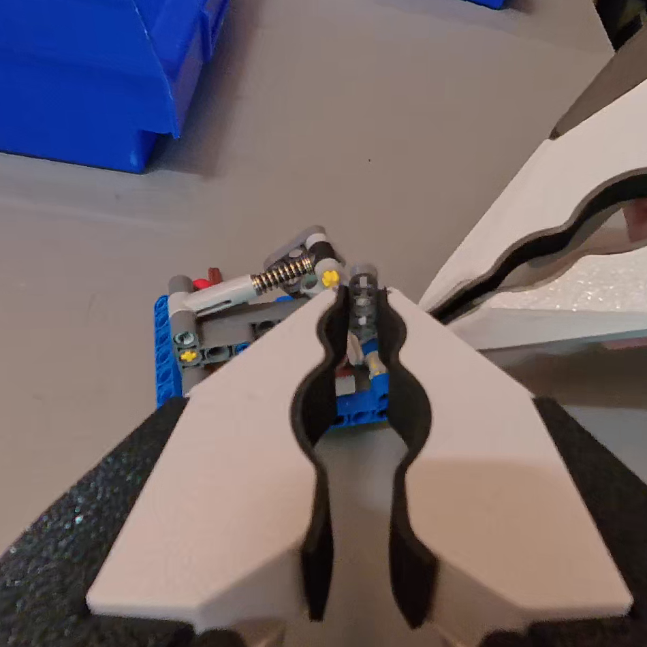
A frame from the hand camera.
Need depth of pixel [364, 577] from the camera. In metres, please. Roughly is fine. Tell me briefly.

The image puts pixel [364, 577] at a depth of 0.16 m.

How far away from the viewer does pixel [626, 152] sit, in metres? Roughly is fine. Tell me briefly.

The camera sees pixel [626, 152] at a depth of 0.14 m.

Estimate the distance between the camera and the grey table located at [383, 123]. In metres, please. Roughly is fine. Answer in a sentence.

The grey table located at [383, 123] lies at roughly 0.31 m from the camera.

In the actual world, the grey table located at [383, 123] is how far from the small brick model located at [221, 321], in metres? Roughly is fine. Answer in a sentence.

The 3D distance between the grey table located at [383, 123] and the small brick model located at [221, 321] comes to 0.19 m.

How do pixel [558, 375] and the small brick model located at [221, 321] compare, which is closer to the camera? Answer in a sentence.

In the depth comparison of pixel [558, 375] and the small brick model located at [221, 321], the closer one is the small brick model located at [221, 321].

